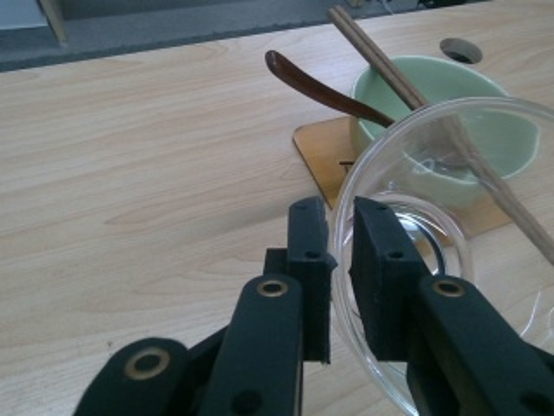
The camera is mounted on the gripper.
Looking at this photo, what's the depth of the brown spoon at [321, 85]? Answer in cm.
20.8

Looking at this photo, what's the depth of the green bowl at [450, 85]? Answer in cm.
28.0

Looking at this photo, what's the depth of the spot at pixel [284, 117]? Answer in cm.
32.6

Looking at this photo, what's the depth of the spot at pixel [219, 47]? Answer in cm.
37.6

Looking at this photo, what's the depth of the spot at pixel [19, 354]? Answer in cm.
20.9

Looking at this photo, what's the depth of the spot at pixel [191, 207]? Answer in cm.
26.9

